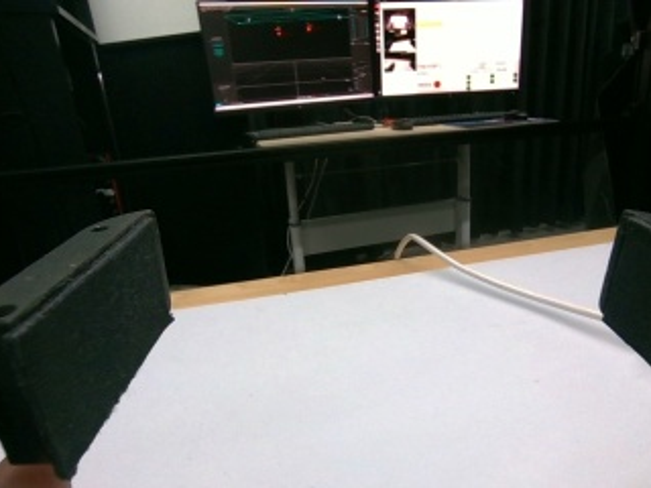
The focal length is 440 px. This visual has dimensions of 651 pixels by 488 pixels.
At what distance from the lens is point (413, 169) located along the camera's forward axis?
2389 mm

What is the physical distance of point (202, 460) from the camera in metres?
0.259

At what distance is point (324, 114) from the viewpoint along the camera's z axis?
199.9 centimetres

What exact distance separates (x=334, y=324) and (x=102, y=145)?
6.298 ft

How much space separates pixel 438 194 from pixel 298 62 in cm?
114.4

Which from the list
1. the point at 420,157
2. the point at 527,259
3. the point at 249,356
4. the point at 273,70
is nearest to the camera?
the point at 249,356

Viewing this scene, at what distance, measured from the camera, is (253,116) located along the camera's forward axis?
1.931 meters

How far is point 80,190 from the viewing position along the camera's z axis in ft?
4.574

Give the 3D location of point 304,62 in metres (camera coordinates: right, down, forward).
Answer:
(-0.079, -0.698, 1.697)

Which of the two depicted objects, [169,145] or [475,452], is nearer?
[475,452]

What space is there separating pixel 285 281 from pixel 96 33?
6.520 ft

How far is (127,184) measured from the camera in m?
2.023

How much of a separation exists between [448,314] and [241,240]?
1.760 metres

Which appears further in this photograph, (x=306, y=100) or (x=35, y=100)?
(x=306, y=100)

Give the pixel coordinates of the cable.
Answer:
(507, 287)

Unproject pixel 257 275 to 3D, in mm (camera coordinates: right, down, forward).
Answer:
(-320, 150, 2127)

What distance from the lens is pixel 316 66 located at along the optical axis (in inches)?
67.51

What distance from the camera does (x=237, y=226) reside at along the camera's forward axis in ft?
6.765
